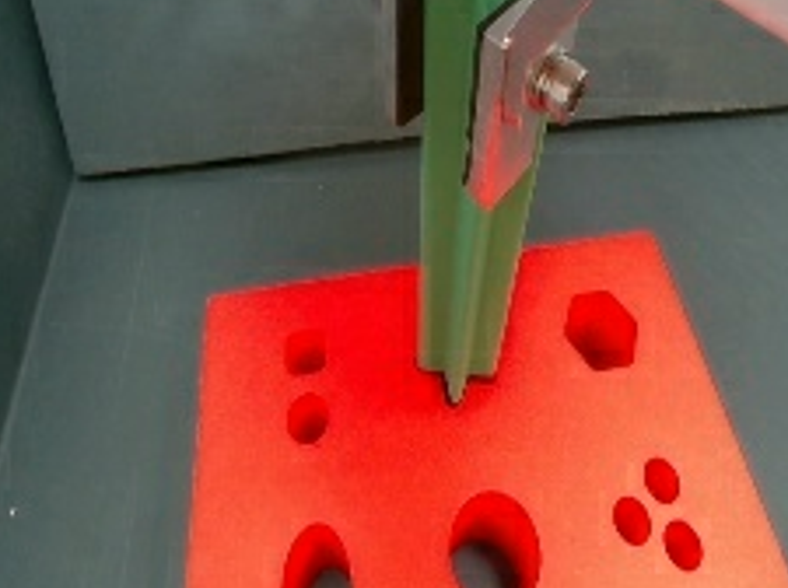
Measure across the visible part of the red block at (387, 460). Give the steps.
True size ≈ 23.1 cm
Edges: (197, 460), (740, 460)
Size in the image = 740 - 197 = 543 px
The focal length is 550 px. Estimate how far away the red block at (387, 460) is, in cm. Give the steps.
Distance from the camera = focal length · true size / size in the image = 550 · 23.1 / 543 = 23.4 cm
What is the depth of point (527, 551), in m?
0.23
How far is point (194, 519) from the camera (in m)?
0.22
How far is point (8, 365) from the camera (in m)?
0.29
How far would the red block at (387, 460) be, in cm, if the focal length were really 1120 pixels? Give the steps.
Distance from the camera = focal length · true size / size in the image = 1120 · 23.1 / 543 = 47.6 cm
